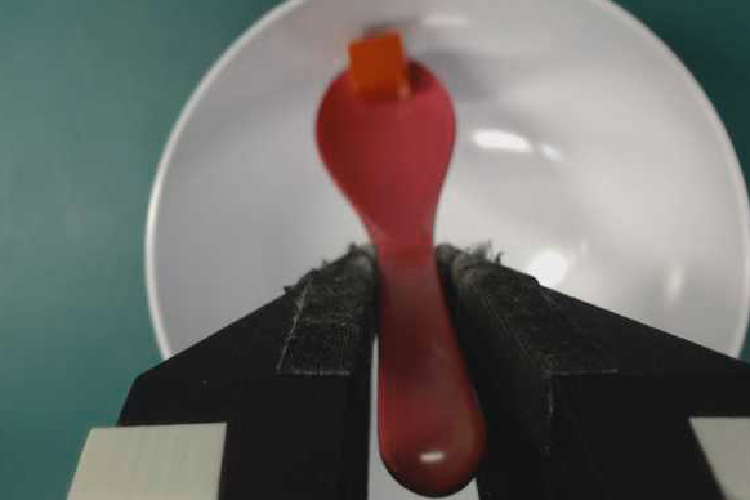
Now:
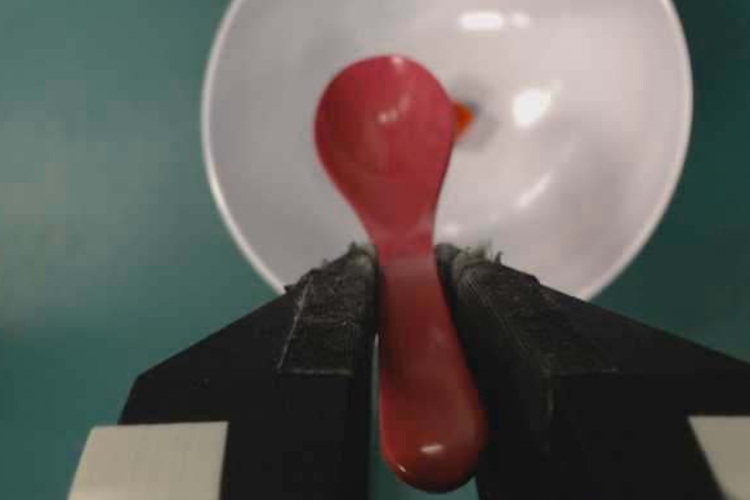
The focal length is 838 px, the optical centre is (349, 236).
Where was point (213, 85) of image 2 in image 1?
[163, 204]
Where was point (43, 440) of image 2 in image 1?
out of view
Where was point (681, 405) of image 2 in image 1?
on the gripper
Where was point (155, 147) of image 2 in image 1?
[97, 231]
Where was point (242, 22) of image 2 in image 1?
[201, 125]
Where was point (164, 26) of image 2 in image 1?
[109, 86]
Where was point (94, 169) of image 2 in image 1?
[26, 252]
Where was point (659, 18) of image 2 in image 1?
[714, 170]
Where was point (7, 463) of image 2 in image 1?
out of view
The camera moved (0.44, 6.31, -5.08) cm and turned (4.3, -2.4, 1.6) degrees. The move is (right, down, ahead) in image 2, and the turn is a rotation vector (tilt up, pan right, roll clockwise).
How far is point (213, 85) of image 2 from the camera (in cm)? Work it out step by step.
Match in image 1: (163, 204)
Lens distortion: small
With the camera's turn undone = (163, 204) rotated by (-4.3, 2.4, -1.6) degrees = (200, 272)
Disparity in y = 272 - 85 = 187 px
Pixels from centre = 272 - 236 = 36 px
Depth = (focal length * move down - pixels from centre * move ahead) / disparity = (838 * 6.31 - 36 * (-5.08)) / 187 = (5287.78 - (-182.88)) / 187 = 5470.66 / 187 = 29.3 cm
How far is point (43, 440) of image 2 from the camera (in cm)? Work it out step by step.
Match in image 1: out of view, so can't triangulate
Estimated depth: about 36.4 cm
